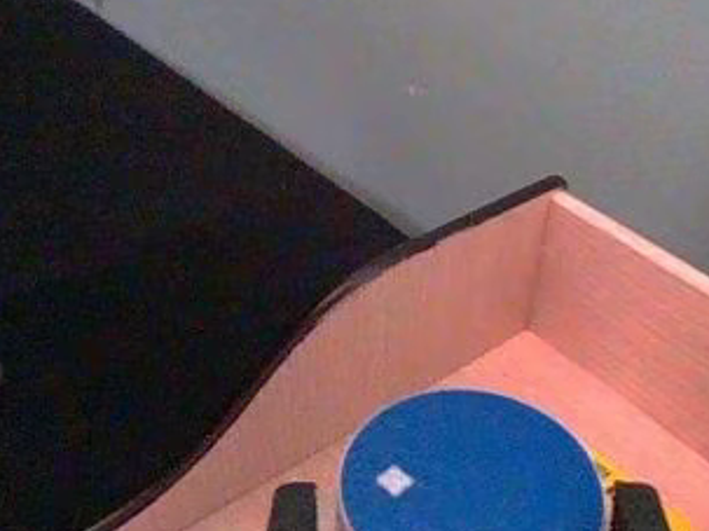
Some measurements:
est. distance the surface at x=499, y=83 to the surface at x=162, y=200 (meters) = 0.206
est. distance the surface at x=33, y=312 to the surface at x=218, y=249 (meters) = 0.093
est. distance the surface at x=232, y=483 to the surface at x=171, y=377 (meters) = 0.168
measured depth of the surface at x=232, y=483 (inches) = 9.6
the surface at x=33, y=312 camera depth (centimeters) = 43.4
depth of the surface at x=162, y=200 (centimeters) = 51.1
